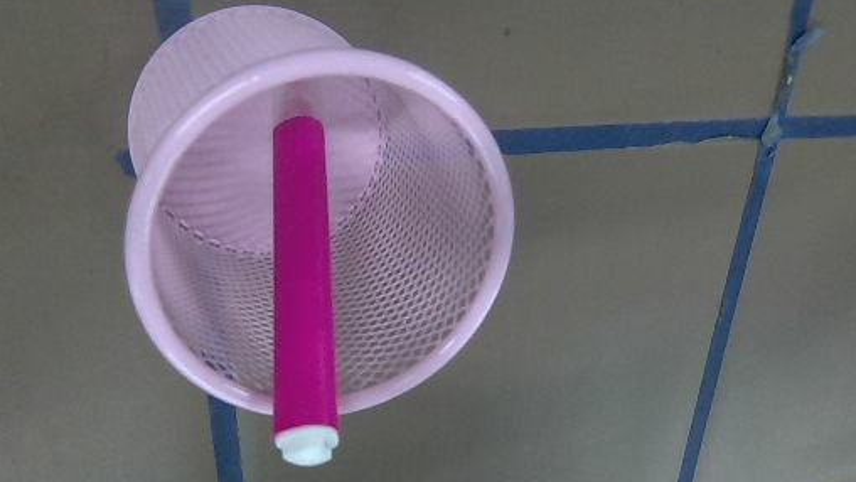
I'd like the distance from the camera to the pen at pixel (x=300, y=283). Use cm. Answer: around 20cm
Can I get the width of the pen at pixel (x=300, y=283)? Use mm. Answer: around 14mm
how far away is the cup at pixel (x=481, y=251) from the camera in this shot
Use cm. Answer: around 20cm
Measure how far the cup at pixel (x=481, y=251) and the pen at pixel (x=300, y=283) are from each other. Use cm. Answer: around 5cm
